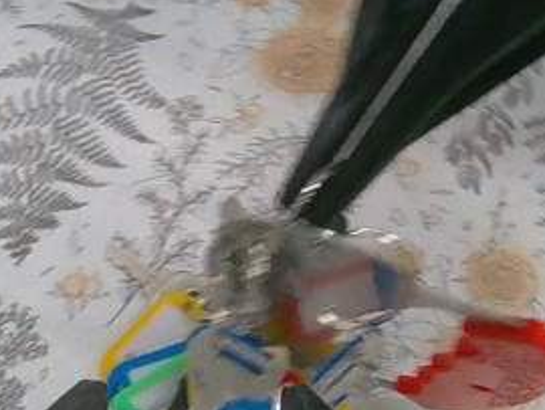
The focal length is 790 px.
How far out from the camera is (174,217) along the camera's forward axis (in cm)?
33.6

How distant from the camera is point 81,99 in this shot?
0.38 metres

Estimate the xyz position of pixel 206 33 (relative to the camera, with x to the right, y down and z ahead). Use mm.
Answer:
(-33, -83, 398)

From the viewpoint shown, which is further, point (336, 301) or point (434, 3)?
point (336, 301)

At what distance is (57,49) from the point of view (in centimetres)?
39.7

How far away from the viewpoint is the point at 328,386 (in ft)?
0.70

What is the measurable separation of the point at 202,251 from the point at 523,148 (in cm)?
14.3

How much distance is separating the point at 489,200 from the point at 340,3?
0.13 meters

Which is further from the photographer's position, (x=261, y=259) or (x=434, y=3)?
(x=261, y=259)

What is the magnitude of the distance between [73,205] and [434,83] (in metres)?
0.23

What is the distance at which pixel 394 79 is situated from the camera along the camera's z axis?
0.470 feet

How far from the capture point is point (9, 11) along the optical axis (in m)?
0.42

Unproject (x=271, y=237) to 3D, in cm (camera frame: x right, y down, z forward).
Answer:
(0.0, 0.7, 17.2)

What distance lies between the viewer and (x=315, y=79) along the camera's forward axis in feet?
1.23

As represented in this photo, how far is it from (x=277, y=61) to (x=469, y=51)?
0.25 meters

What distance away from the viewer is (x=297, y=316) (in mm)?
176

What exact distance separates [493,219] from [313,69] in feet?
0.37

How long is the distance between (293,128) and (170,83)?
6.5 cm

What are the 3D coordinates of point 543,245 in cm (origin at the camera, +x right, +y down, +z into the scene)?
(10.7, 1.7, 32.0)

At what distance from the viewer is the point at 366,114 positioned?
147 millimetres
